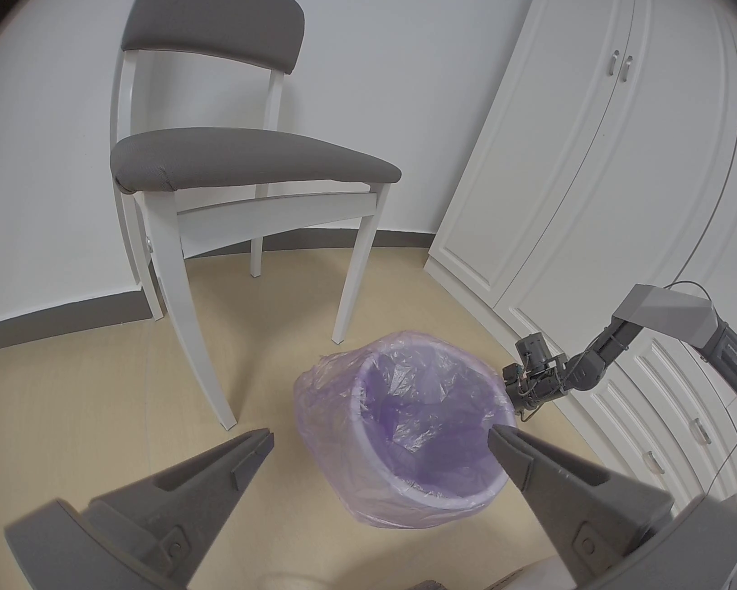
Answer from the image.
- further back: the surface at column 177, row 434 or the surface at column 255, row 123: the surface at column 255, row 123
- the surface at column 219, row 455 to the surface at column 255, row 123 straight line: 830 mm
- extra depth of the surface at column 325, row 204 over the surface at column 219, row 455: 238 mm
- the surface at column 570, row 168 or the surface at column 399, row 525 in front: the surface at column 399, row 525
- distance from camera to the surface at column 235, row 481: 58 mm
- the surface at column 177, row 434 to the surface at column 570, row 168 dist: 1170 mm
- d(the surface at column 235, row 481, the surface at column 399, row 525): 249 mm
